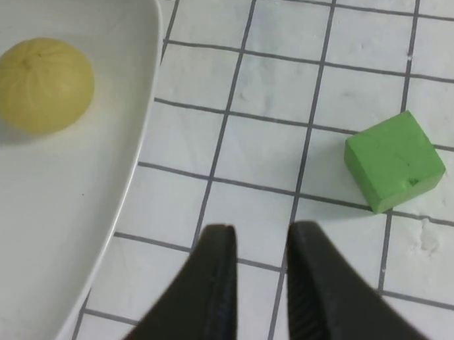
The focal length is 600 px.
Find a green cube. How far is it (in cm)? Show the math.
Position in the image: (393, 160)
Edges: (356, 180), (430, 143)
Apparent size = √((430 − 356)² + (180 − 143)²) = 83 px
Physical size ≈ 4.0 cm
Distance = focal length × physical size ÷ apparent size = 600 × 4.0 ÷ 83 = 28.9 cm
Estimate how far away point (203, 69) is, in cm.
35.7
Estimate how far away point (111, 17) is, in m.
0.37
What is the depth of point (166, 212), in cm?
32.4
